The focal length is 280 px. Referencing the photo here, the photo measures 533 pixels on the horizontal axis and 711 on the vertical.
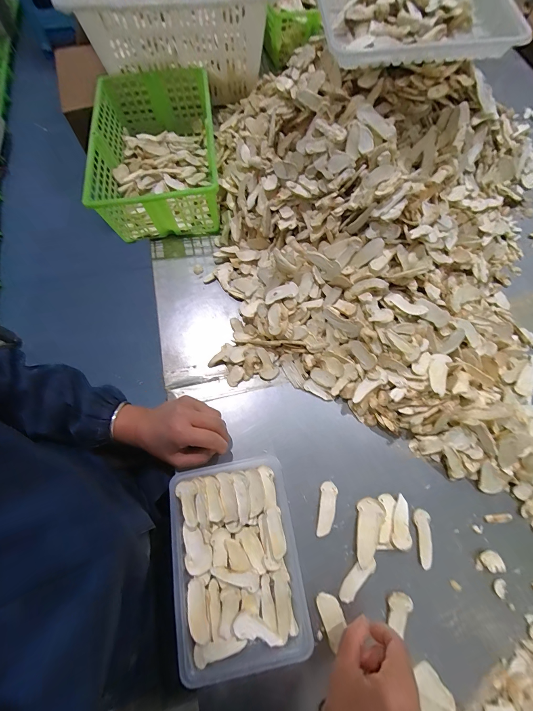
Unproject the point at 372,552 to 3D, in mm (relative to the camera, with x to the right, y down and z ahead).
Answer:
(133, 247, 349)

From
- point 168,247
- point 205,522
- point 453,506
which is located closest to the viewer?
point 205,522

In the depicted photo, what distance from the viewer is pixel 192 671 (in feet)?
0.97

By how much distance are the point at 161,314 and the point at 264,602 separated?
0.43 metres

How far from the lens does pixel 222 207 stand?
560 mm

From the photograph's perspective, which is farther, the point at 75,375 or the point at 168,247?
the point at 168,247

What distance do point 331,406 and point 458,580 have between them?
26.4 cm

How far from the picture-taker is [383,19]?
15.50 inches

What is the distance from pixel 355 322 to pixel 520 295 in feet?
1.20

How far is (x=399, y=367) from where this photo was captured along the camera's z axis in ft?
1.33

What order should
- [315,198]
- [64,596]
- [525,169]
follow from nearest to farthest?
1. [64,596]
2. [315,198]
3. [525,169]

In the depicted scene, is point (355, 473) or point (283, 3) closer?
point (355, 473)

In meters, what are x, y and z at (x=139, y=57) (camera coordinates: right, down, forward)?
(-0.297, -0.694, 0.647)

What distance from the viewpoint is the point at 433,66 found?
1.299 ft

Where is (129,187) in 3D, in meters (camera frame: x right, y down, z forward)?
(-0.272, -0.333, 0.550)

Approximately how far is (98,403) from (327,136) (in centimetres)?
50.3

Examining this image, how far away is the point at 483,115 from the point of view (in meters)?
0.48

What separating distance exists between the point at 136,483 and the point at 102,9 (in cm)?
87.1

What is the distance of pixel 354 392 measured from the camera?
1.357ft

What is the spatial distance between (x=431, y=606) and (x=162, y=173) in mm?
809

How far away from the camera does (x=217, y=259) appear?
518mm

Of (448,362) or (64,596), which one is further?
(448,362)

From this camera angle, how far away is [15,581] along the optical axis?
18.5cm
